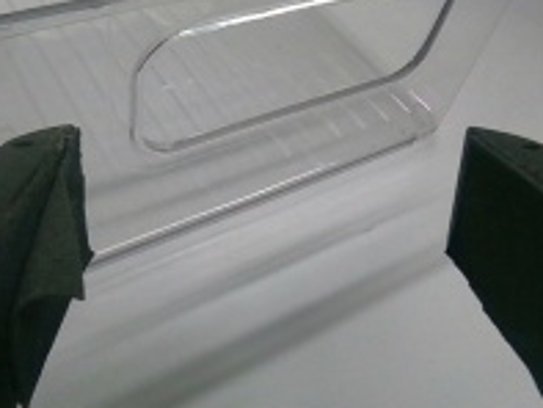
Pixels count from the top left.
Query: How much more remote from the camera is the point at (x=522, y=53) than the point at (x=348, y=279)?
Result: approx. 90 mm
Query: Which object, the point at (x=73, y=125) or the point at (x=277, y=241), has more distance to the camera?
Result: the point at (x=277, y=241)
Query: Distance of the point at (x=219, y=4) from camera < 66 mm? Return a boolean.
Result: false
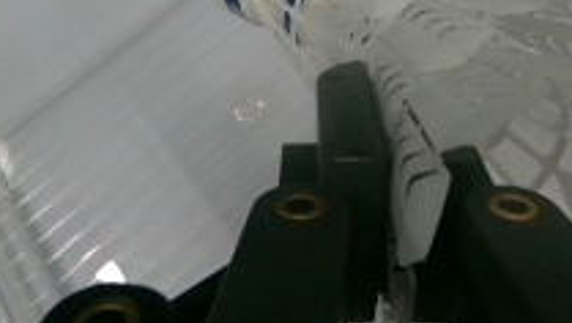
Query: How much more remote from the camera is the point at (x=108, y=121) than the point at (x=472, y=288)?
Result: approx. 194 mm
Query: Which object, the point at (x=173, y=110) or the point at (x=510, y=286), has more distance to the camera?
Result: the point at (x=173, y=110)
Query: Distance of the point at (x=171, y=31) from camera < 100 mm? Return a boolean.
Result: false
